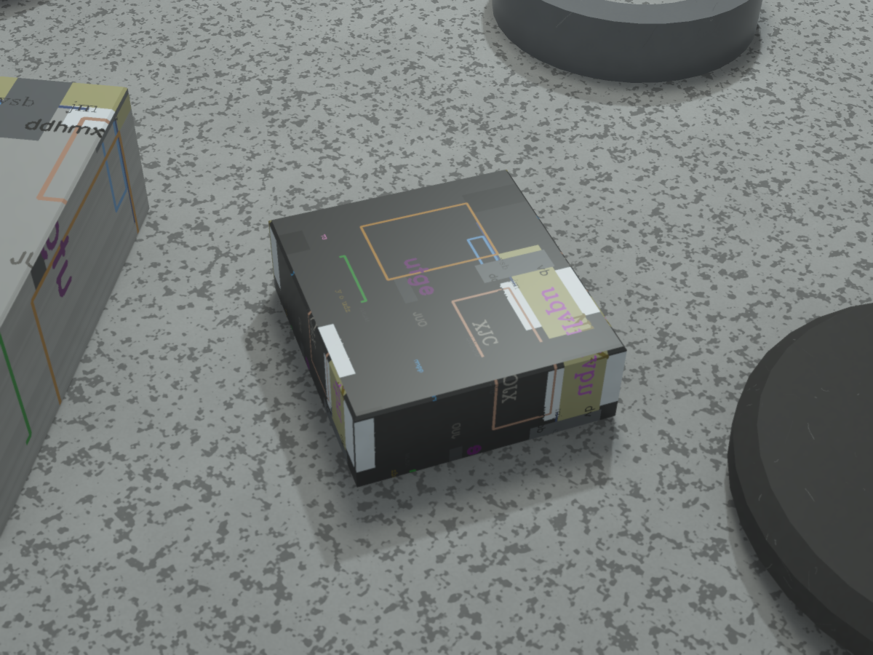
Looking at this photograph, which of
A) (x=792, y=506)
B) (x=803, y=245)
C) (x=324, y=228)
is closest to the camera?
(x=792, y=506)

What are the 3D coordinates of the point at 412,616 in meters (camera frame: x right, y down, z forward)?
(-0.005, 0.067, 0.292)

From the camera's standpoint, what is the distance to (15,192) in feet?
1.07

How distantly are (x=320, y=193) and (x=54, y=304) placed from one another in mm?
107

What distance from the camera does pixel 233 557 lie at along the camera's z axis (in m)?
0.30

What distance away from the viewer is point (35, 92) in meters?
0.36

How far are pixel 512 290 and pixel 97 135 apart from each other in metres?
0.12

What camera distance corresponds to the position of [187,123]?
0.43 metres

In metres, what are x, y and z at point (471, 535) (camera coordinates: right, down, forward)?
(0.009, 0.051, 0.309)

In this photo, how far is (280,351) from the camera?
1.156 ft

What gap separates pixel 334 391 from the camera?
316 millimetres

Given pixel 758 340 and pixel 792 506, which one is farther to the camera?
pixel 758 340

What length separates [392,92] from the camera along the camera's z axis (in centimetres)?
44.4

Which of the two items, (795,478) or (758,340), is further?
(758,340)

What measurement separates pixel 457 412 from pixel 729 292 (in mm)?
107

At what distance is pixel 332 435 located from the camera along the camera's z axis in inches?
13.02

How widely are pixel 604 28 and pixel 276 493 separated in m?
0.21
